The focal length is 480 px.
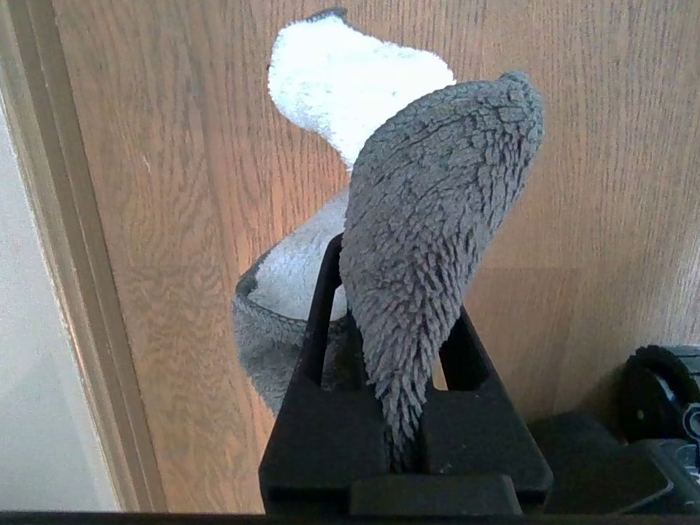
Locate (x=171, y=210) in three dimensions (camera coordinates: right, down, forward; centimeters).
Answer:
(-17.7, -5.1, 46.6)

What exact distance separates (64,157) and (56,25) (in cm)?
11.0

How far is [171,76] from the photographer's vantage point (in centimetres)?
41.7

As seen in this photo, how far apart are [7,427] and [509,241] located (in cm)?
47.5

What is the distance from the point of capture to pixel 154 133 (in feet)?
1.431

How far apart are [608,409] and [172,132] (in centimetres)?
56.9

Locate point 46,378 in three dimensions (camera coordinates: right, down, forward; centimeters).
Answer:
(-27.1, 10.3, 41.1)

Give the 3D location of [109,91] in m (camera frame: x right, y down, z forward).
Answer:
(-0.217, -0.153, 0.421)

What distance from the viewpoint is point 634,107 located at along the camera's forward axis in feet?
1.426

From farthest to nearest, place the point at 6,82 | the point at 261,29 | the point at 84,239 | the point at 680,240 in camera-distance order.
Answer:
the point at 680,240 > the point at 84,239 > the point at 261,29 > the point at 6,82

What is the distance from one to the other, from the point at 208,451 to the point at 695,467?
1.655 ft

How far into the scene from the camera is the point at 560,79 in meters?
0.425

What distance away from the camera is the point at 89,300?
454mm

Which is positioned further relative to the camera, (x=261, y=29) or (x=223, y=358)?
(x=223, y=358)

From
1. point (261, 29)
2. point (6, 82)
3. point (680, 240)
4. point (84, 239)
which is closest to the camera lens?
point (6, 82)

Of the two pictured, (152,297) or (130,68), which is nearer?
(130,68)

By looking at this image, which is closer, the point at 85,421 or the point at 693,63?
the point at 693,63

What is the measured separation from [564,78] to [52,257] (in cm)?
47.7

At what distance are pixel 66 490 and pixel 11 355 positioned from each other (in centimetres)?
16.4

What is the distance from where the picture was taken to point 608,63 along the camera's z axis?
420 mm

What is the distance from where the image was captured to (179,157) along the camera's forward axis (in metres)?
0.445

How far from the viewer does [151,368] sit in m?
0.540

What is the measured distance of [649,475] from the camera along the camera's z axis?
1.118 ft
